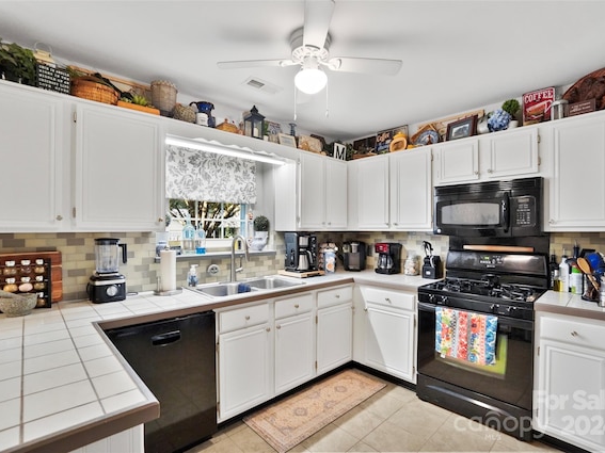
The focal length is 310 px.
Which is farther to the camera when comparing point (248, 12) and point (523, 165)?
point (523, 165)

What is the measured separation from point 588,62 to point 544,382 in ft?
6.97

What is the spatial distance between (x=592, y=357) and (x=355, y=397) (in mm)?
1602

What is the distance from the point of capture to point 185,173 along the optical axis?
261 cm

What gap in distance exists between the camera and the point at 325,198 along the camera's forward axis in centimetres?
331

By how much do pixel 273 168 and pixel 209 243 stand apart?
99 cm

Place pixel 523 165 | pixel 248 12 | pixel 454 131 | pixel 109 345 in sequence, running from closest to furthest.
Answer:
1. pixel 109 345
2. pixel 248 12
3. pixel 523 165
4. pixel 454 131

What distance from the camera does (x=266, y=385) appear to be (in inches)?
93.1

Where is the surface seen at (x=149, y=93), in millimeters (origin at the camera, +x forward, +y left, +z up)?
(2369, 1154, 1008)

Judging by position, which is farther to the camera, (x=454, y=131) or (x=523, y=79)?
(x=454, y=131)

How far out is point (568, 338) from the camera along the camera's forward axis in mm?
1965

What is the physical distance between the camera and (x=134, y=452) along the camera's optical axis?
35.6 inches

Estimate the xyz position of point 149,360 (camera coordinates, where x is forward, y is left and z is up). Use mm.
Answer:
(1773, 864, -761)

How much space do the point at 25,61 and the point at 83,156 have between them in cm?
56

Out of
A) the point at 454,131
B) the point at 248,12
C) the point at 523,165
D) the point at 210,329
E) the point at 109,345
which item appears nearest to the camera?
the point at 109,345

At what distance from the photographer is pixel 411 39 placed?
1.86 metres

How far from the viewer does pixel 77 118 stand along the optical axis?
1832 mm

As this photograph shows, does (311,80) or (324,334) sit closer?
(311,80)

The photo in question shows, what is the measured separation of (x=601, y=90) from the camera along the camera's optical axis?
2.15 meters

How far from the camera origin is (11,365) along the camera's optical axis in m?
1.09

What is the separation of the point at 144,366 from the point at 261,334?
0.83 m

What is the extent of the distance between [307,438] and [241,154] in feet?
7.20

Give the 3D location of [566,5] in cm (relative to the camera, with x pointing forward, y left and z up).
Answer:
(157, -131, 110)
